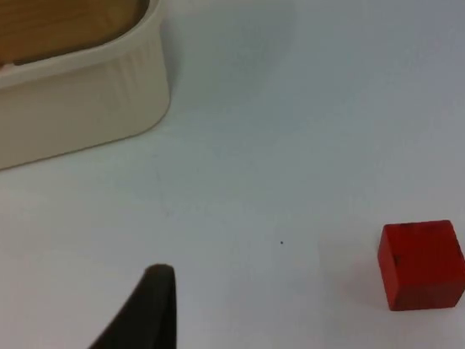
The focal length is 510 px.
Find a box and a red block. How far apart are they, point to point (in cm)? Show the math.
Box: pixel (48, 125), depth ≈ 51.4 cm
Red block: pixel (422, 265), depth ≈ 37.1 cm
Offset across the image ≈ 32.9 cm
Depth offset = 51.4 - 37.1 = 14.3 cm
Straight-line distance = √(offset across the image² + depth offset²) = √(32.9² + 14.3²) = 35.9 cm
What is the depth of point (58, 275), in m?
0.466
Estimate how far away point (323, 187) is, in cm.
48.1
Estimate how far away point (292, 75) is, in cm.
58.5
